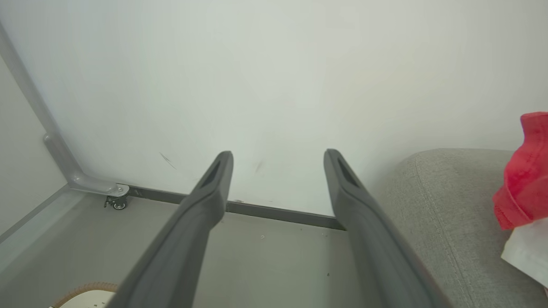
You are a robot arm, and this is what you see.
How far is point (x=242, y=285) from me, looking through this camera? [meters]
0.519
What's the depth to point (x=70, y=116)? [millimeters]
591
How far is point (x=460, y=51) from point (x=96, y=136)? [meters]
0.833
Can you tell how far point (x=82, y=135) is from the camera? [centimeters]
62.7
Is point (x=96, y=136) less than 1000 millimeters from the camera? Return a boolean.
True
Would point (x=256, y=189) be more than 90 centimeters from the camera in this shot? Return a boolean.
False
